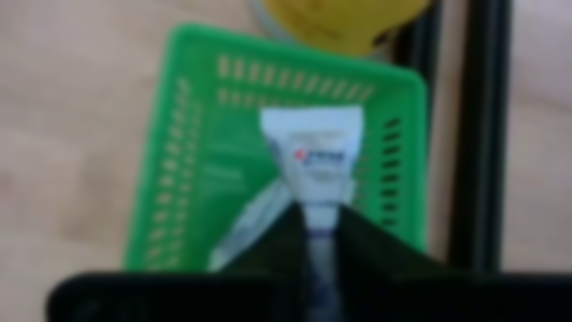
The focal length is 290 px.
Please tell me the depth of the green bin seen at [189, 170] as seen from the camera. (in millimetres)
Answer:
About 153 millimeters.
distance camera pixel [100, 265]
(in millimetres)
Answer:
About 149 millimeters.
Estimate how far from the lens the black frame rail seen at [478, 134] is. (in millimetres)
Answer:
About 197 millimeters.
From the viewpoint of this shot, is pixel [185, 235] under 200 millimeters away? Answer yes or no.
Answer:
Yes.
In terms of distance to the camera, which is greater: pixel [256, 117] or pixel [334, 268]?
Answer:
Pixel [256, 117].
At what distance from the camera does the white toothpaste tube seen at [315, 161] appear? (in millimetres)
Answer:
About 96 millimeters.
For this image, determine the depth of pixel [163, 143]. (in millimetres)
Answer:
About 113 millimeters.
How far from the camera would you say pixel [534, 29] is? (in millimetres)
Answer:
About 234 millimeters.
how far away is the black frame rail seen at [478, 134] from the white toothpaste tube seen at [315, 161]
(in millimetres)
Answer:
About 158 millimeters.
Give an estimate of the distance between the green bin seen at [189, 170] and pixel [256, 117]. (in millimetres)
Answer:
About 50 millimeters.
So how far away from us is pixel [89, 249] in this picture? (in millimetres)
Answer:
About 149 millimeters.
